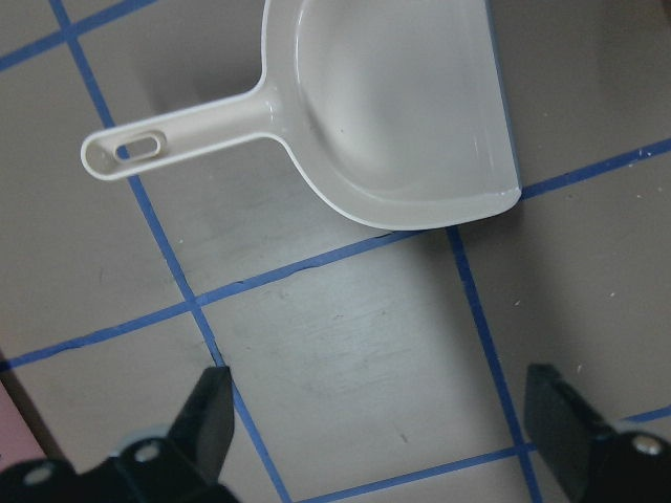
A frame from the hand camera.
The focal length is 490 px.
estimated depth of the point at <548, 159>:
0.39m
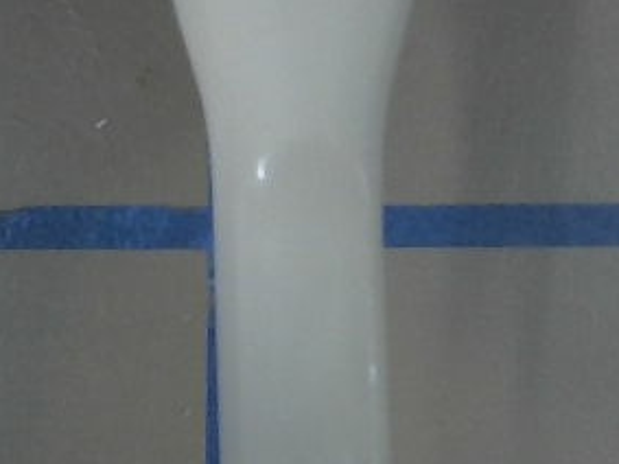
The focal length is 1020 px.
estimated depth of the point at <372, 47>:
0.14m
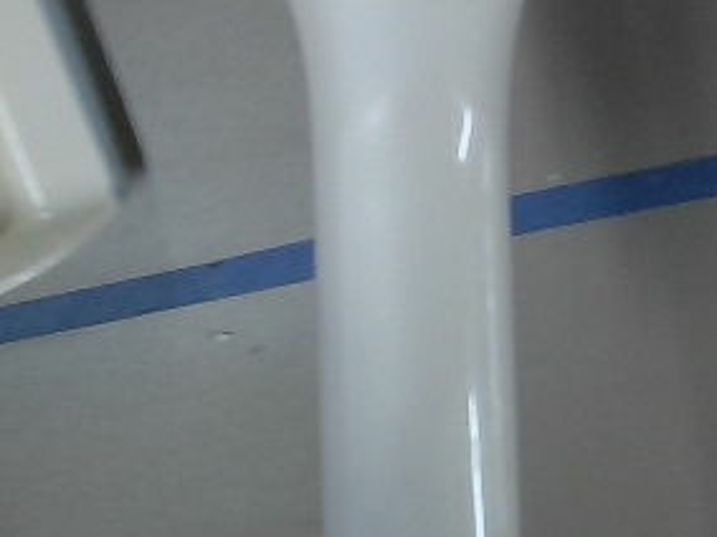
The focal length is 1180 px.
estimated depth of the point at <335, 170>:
0.14m
